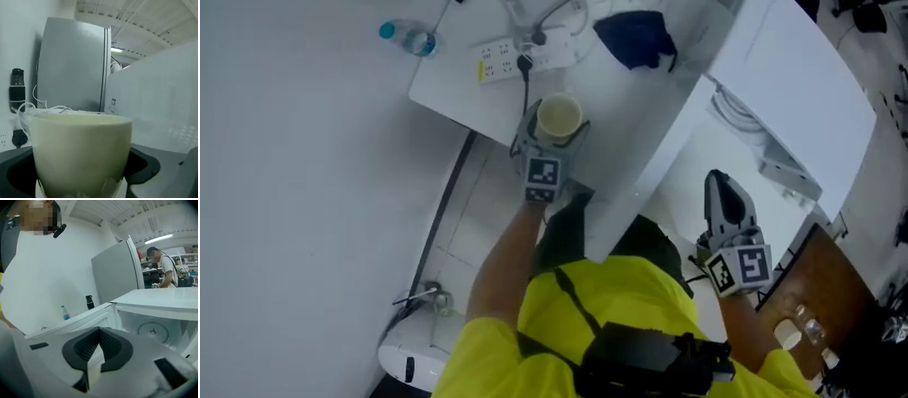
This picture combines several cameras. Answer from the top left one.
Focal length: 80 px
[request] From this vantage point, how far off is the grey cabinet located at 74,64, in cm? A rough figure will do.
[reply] 55 centimeters.
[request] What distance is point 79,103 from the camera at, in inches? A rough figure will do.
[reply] 24 inches.
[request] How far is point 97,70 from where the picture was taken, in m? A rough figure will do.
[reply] 0.63 meters.
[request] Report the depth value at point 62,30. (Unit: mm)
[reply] 475 millimeters.
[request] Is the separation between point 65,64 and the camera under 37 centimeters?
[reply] No.
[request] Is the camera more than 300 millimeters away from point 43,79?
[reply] Yes.
